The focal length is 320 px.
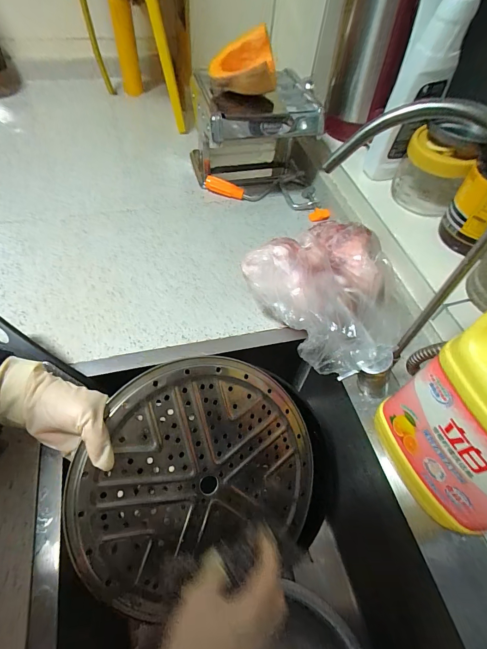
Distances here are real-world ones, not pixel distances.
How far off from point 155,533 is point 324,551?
288 mm

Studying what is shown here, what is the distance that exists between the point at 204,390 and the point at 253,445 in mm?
91

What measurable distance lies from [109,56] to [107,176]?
49.2 cm

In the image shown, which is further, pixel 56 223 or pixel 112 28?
pixel 112 28

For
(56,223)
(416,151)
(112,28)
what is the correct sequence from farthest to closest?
1. (112,28)
2. (56,223)
3. (416,151)

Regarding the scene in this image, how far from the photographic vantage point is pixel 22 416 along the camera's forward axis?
0.29 meters

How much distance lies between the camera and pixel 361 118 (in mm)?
613

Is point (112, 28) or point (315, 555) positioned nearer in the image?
point (315, 555)

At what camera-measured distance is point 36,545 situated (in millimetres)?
288

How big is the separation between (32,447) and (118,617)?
0.637 feet

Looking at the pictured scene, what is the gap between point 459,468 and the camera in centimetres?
26.8

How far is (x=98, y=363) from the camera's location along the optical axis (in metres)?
0.42

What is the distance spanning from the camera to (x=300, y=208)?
2.160 ft

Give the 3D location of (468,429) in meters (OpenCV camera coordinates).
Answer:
(0.176, 0.085, 0.254)

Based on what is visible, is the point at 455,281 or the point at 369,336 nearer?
the point at 455,281

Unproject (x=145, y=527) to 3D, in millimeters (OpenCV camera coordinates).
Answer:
(-99, 207, 304)

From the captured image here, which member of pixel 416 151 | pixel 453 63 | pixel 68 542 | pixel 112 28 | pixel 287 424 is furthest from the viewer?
pixel 112 28

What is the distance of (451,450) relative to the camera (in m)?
0.27

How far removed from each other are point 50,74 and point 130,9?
259 millimetres

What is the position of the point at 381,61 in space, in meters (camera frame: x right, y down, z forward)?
(0.215, -0.406, 0.563)

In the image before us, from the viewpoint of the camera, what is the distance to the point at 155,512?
310 millimetres

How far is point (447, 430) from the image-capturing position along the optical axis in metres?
0.27

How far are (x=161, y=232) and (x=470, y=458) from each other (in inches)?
21.23
